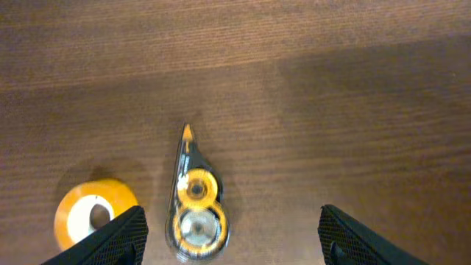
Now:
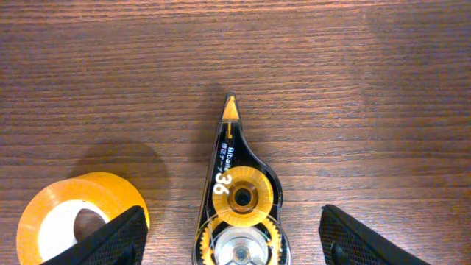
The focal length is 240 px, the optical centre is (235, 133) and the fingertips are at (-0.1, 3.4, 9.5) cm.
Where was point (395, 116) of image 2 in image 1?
[302, 130]
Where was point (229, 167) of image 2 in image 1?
[187, 169]
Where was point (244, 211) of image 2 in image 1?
[198, 199]
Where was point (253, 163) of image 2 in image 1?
[202, 166]
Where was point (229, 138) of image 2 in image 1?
[187, 151]
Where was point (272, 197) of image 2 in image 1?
[217, 189]
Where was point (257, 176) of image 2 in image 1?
[206, 175]
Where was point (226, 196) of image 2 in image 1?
[186, 189]
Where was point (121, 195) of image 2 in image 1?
[121, 193]
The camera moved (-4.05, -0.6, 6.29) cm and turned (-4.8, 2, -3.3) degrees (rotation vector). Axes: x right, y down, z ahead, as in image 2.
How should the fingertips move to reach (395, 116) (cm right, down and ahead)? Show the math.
In image 1: (302, 130)
Lens distortion: small
With the camera's turn undone = (302, 130) rotated by (4.8, -2, 3.3) degrees = (294, 114)
Disparity in x = 294 - 395 = -101 px
Pixels from centre = 294 - 235 = 59 px
Depth = (focal length * move right - pixels from centre * move ahead) / disparity = (240 * (-4.05) - 59 * 6.29) / (-101) = (-972 - 371.11) / (-101) = -1343.11 / (-101) = 13.3 cm
Right of the camera = (x - centre x) * depth / focal length = (395 - 235) * 13.3 / 240 = 8.9 cm
Down from the camera = (y - centre y) * depth / focal length = (116 - 133) * 13.3 / 240 = -0.9 cm
Offset = (right, down, depth) - fingertips = (8.9, -0.9, 13.3) - (-0.1, 3.4, 9.5) = (9.0, -4.3, 3.8) cm
Is that point where the fingertips would close? no
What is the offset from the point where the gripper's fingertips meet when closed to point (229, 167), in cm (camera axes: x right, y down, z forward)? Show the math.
In image 1: (187, 169)
Lens distortion: small
With the camera's turn undone = (187, 169) rotated by (4.8, -2, 3.3) degrees = (177, 146)
Disparity in x = 177 - 229 = -52 px
Pixels from centre = 177 - 235 = -58 px
Depth = (focal length * move right - pixels from centre * move ahead) / disparity = (240 * (-4.05) - (-58) * 6.29) / (-52) = (-972 - (-364.82)) / (-52) = -607.18 / (-52) = 11.7 cm
Right of the camera = (x - centre x) * depth / focal length = (229 - 235) * 11.7 / 240 = -0.3 cm
Down from the camera = (y - centre y) * depth / focal length = (167 - 133) * 11.7 / 240 = 1.7 cm
Offset = (right, down, depth) - fingertips = (-0.3, 1.7, 11.7) - (-0.1, 3.4, 9.5) = (-0.2, -1.7, 2.2) cm
Is that point where the fingertips would close? no
